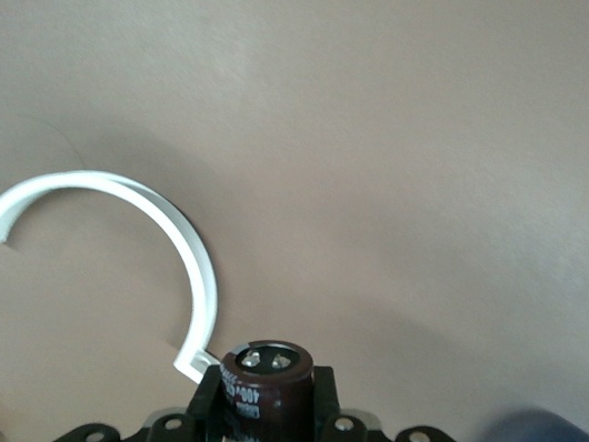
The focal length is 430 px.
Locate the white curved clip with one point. (150, 207)
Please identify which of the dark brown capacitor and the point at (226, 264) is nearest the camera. dark brown capacitor
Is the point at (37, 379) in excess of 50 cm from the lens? nope
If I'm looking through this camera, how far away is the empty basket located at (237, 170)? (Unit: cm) empty basket not found
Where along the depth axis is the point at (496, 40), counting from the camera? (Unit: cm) 25.2
